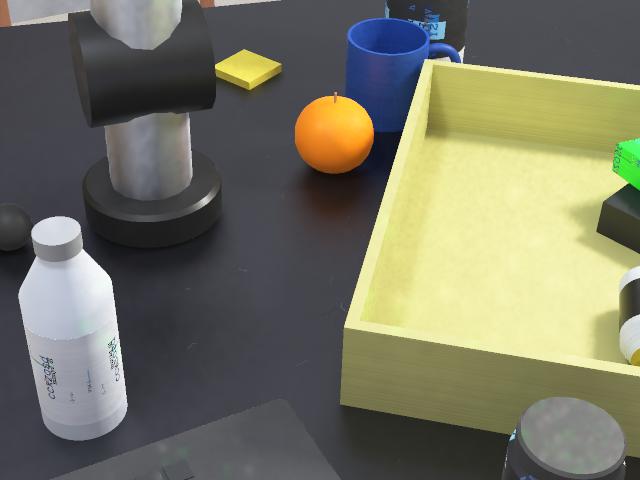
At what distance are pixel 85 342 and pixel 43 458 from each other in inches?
3.85

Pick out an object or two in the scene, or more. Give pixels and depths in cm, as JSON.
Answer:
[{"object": "bottle", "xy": [72, 334], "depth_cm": 66.3}, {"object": "tile", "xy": [247, 69], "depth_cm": 113.2}]

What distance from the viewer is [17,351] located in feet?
2.592

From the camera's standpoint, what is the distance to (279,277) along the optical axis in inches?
34.13

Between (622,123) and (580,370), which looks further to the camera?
(622,123)

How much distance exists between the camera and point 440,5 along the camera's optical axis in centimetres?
105.9

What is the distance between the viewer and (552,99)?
39.60 inches

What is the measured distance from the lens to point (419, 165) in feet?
3.283

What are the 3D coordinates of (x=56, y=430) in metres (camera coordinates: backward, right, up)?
(-0.721, -0.182, -0.132)

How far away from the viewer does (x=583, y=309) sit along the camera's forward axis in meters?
0.839

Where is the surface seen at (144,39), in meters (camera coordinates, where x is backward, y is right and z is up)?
(-0.799, -0.134, 0.153)

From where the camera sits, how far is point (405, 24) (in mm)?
1061

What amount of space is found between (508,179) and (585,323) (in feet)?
0.669

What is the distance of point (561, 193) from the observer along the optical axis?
38.14 inches

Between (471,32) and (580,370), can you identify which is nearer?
(580,370)

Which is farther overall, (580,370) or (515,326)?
(515,326)

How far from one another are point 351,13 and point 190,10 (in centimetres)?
47.6

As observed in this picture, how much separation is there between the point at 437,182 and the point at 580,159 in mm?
150
